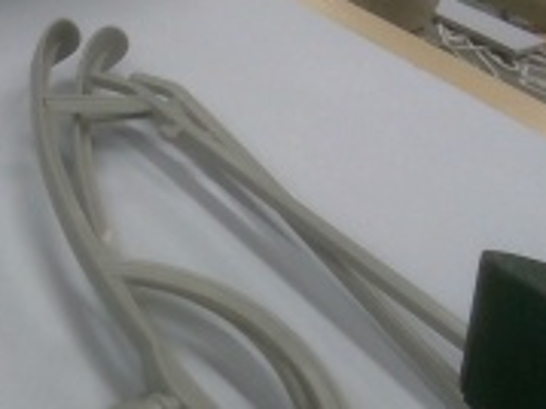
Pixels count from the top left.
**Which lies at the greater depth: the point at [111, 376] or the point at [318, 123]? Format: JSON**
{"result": "point at [318, 123]"}

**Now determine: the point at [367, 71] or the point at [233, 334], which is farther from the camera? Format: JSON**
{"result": "point at [367, 71]"}

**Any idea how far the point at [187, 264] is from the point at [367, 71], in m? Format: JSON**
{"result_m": 0.230}

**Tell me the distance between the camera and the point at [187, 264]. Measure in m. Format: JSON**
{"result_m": 0.271}

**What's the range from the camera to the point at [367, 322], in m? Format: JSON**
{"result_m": 0.273}

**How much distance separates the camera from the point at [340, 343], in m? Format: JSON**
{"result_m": 0.260}

